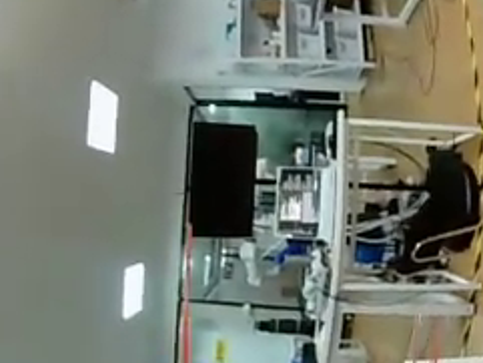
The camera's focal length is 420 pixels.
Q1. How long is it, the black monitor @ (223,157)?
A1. 61.0 cm

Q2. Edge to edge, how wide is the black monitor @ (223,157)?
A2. 35.5 cm

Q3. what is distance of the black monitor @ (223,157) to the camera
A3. 223.6 cm

